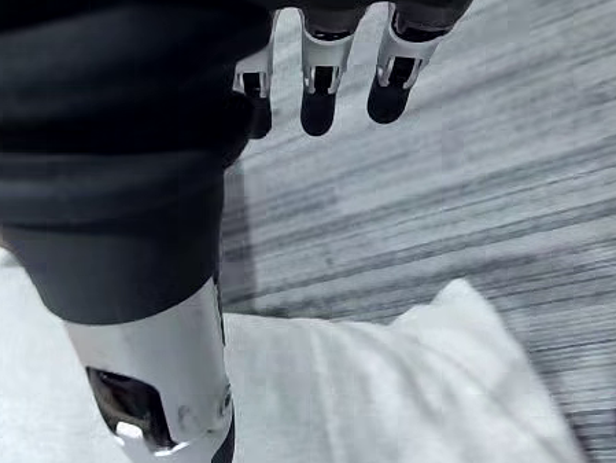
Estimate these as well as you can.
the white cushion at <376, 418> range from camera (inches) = 10.5
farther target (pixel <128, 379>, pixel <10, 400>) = pixel <10, 400>
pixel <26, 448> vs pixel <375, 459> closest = pixel <26, 448>
